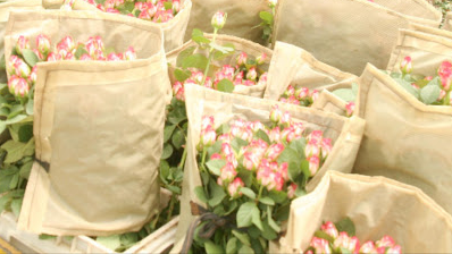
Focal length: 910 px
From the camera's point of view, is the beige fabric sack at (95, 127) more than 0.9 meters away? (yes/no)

yes

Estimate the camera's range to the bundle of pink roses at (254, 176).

Looking through the camera, the bundle of pink roses at (254, 176) is about 1.86 meters away.

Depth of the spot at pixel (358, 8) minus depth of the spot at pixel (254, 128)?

The depth of the spot at pixel (358, 8) exceeds that of the spot at pixel (254, 128) by 0.47 meters.

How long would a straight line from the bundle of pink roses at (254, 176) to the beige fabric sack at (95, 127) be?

From the bundle of pink roses at (254, 176) to the beige fabric sack at (95, 127) it is 0.37 meters.

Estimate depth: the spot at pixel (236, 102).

In this image, the depth of the spot at pixel (236, 102) is roughly 2.07 meters.

